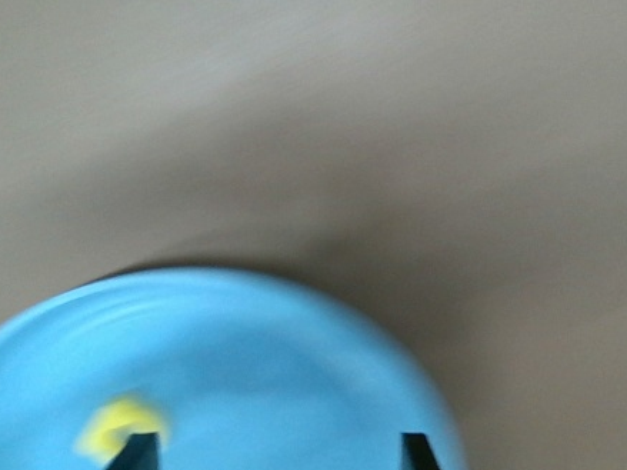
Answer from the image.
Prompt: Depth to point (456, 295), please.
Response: It's about 213mm away.

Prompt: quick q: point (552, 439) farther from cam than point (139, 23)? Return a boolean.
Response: True

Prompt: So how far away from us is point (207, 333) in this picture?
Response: Looks like 205mm.

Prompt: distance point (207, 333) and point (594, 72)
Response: About 169mm, straight-line.

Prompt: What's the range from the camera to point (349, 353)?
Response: Point (349, 353) sits about 202mm away.

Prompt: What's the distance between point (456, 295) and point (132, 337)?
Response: Looks like 123mm.

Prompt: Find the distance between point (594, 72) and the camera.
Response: Depth: 197mm.

